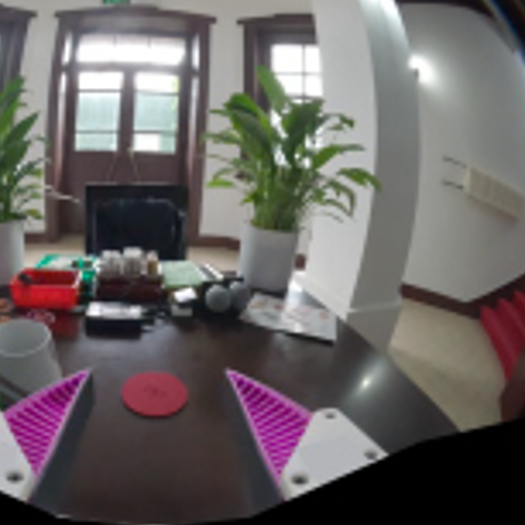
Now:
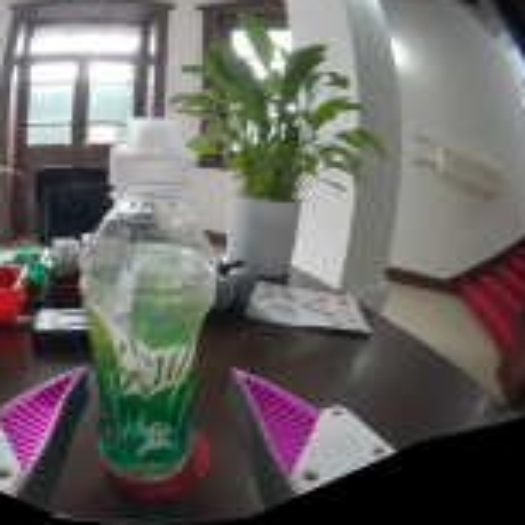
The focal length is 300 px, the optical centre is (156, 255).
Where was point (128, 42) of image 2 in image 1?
[173, 54]
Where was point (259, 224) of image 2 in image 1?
[263, 249]
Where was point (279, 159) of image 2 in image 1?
[282, 195]
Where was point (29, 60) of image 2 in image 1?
[76, 67]
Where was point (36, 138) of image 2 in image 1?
[83, 144]
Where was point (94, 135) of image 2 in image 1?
[139, 143]
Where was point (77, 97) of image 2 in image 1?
[123, 106]
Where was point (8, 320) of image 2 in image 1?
[67, 308]
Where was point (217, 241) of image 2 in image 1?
hidden
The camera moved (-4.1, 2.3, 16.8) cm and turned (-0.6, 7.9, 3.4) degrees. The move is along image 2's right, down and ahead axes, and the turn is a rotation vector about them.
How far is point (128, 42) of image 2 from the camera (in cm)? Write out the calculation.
In image 1: (173, 54)
Lens distortion: too large to triangulate
Depth ~ 298.1 cm
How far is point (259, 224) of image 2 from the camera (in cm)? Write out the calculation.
In image 1: (263, 249)
Lens distortion: too large to triangulate
Depth ~ 54.5 cm
